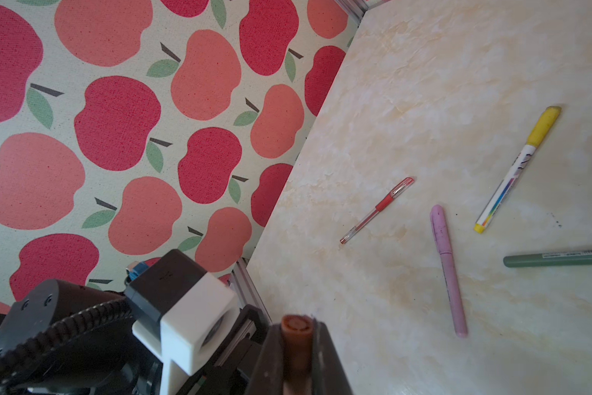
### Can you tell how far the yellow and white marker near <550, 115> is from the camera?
around 266 mm

